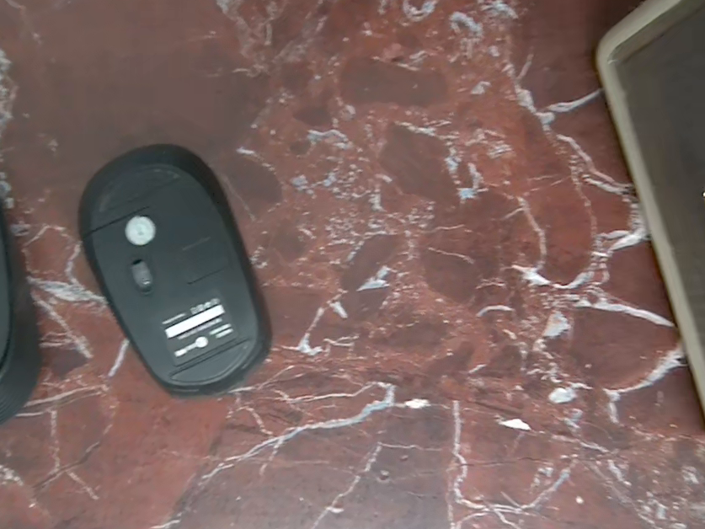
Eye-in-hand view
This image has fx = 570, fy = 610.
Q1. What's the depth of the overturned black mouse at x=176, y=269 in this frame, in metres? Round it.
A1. 0.22 meters

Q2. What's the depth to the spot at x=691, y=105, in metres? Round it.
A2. 0.25 meters

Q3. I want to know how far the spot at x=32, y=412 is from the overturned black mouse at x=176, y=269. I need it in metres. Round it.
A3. 0.09 meters

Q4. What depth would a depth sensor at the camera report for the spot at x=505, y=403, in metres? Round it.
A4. 0.27 meters

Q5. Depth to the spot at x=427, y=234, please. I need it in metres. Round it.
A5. 0.27 meters

